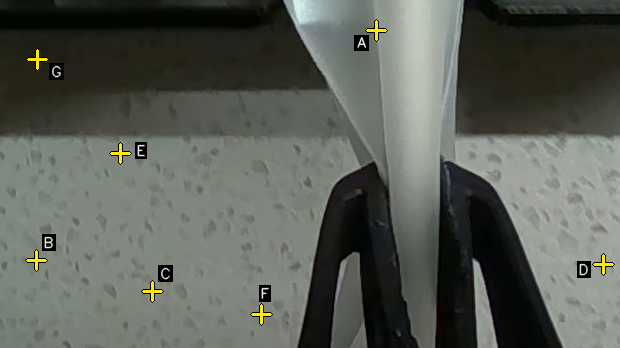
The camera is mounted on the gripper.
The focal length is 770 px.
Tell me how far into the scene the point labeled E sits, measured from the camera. around 8.4 inches
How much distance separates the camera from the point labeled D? around 8.6 inches
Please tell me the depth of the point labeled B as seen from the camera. around 9.0 inches
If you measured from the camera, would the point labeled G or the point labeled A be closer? the point labeled A
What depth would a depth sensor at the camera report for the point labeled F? around 9.1 inches
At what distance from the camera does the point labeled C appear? around 9.0 inches
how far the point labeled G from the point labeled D around 6.6 inches
